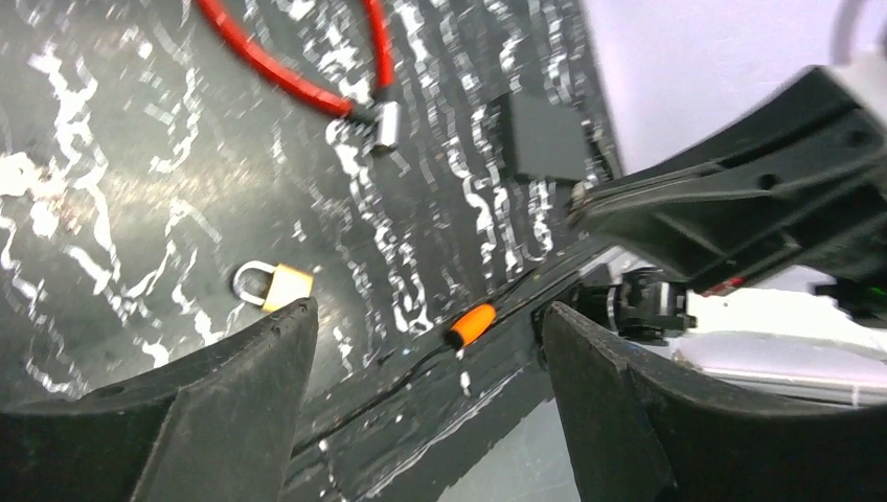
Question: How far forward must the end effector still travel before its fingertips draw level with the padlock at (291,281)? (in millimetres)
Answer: Looks like 127 mm.

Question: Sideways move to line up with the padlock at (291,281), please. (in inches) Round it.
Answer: Approximately 4 in to the left.

